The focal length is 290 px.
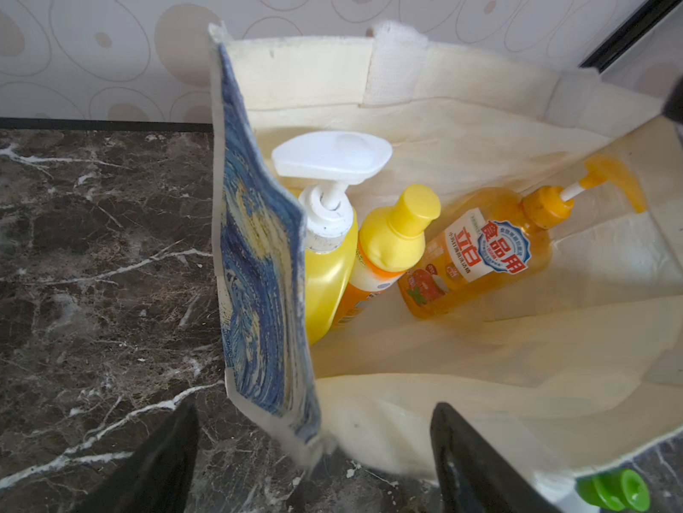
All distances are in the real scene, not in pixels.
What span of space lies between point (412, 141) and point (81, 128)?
0.468m

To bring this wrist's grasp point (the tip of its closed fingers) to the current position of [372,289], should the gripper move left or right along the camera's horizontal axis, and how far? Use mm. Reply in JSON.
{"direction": "right", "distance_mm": 35}

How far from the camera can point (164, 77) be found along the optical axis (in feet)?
1.313

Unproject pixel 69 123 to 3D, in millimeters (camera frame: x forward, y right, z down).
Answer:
(387, -404, -185)

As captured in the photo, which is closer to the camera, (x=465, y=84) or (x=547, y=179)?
(x=465, y=84)

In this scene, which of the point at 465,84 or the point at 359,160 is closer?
the point at 359,160

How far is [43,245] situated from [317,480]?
0.410m

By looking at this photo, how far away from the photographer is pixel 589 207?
29.3cm

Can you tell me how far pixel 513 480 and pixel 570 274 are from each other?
0.318 meters

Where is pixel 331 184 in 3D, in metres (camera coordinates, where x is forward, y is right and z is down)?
(0.144, -0.006, -0.034)

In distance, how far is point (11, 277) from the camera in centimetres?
28.6

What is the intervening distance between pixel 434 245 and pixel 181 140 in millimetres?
404

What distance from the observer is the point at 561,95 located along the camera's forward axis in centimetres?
23.2

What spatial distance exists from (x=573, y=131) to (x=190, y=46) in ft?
1.490

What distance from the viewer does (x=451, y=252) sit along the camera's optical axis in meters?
0.356

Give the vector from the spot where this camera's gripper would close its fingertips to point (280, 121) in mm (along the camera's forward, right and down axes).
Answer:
(45, -22, -113)

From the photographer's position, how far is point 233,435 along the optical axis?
306 mm

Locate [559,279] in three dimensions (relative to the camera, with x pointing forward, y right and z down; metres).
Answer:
(0.328, 0.228, 0.023)

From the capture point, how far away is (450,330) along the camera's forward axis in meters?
0.419

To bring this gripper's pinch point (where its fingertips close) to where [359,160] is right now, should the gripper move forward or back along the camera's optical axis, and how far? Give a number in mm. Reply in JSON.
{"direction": "forward", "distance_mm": 33}

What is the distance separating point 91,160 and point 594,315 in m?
0.611

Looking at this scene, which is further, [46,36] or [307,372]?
[46,36]

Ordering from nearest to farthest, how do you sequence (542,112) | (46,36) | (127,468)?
(127,468), (542,112), (46,36)

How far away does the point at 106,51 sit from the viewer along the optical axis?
1.145 ft

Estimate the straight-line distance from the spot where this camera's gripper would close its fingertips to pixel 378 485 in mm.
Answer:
319

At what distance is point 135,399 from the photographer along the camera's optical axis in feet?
0.938

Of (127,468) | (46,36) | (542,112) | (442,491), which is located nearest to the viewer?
(127,468)
